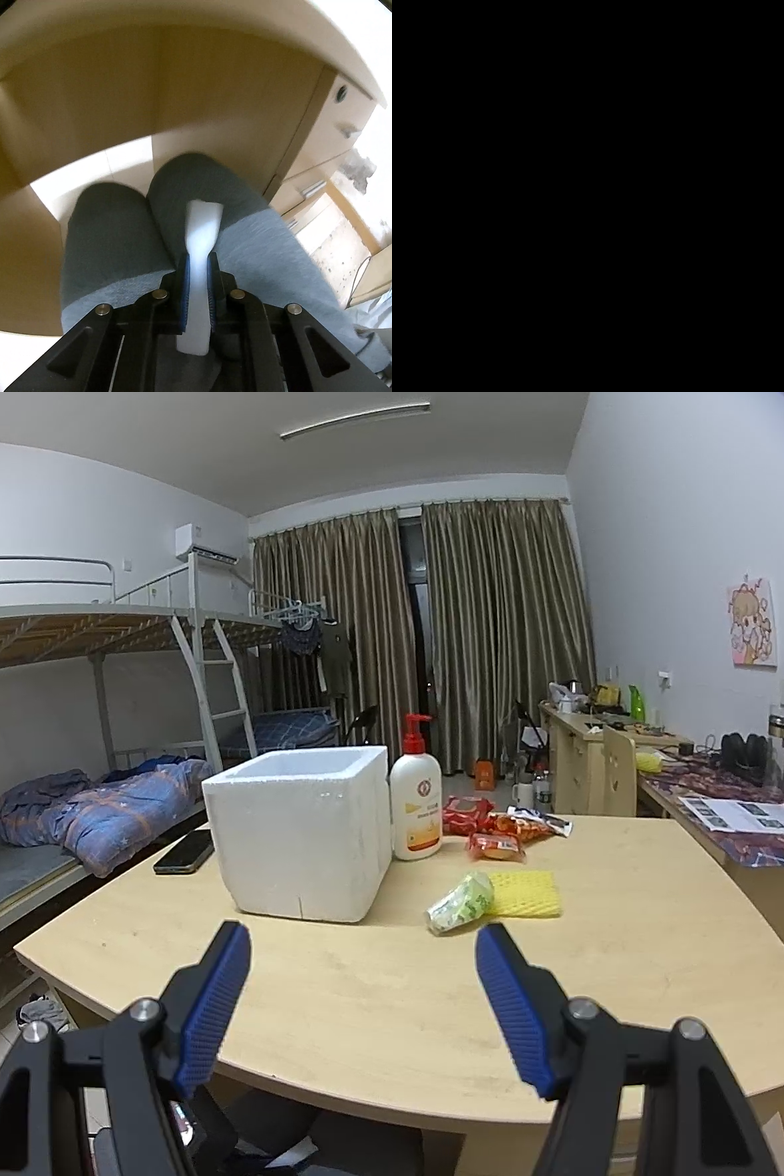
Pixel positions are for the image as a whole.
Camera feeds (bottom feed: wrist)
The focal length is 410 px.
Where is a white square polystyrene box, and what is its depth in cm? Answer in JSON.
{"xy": [305, 834], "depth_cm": 40.6}
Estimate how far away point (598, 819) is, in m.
0.640
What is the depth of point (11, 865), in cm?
131.5
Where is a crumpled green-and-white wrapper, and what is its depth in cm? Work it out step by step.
Pixel: (462, 901)
Opposite edges: (433, 933), (490, 882)
Apparent span = √((490 − 433)² + (933 − 882)²) = 76 px
True span ≈ 7.9 cm
Depth = focal length × true span / apparent span = 410 × 7.9 / 76 = 42.6 cm
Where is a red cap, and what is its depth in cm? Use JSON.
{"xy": [414, 744], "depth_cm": 52.9}
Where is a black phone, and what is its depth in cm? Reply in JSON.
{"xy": [186, 853], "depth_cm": 62.9}
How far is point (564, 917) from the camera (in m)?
0.398
